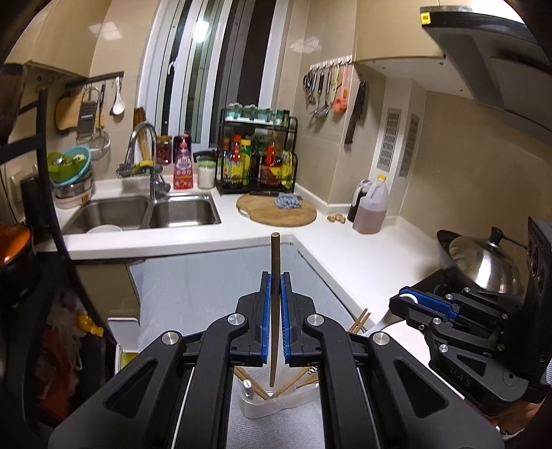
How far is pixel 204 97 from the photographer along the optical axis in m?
0.975

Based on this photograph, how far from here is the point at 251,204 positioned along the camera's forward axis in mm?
891

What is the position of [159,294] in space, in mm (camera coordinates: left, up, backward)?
(298, -178, -461)

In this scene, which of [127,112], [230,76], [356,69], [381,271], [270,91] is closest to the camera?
[381,271]

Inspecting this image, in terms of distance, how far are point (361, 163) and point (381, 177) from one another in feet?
0.471

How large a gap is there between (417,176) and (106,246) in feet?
4.128

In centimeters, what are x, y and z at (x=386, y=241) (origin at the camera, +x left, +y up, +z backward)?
(-45.3, -6.9, -79.1)

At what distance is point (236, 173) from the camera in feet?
3.233

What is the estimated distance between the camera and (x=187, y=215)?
3.065 ft

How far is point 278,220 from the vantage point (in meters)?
0.800

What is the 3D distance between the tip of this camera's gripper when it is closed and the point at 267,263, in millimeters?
523

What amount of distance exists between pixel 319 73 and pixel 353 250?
0.823 metres

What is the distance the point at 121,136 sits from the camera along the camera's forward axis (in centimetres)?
79.4

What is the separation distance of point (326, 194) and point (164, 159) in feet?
2.733

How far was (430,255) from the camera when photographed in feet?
2.370

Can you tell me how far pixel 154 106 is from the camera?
903mm

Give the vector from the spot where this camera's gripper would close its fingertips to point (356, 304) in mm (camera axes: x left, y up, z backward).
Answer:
(-197, -159, -338)

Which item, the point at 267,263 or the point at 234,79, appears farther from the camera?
the point at 234,79

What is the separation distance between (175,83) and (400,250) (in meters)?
1.370

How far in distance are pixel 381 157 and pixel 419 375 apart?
0.978 metres

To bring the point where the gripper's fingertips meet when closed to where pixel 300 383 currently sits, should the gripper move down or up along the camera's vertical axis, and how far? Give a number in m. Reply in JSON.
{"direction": "down", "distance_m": 0.170}

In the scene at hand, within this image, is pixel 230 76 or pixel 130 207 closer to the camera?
pixel 130 207

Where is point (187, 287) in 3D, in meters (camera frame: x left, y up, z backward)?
(0.234, -0.165, -0.504)

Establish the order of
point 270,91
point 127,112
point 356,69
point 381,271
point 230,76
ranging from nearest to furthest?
point 381,271
point 356,69
point 127,112
point 230,76
point 270,91

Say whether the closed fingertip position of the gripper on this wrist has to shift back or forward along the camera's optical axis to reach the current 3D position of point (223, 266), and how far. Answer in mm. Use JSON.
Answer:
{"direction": "forward", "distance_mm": 473}

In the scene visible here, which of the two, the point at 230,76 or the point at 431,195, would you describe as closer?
the point at 431,195

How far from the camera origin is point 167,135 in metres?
0.994
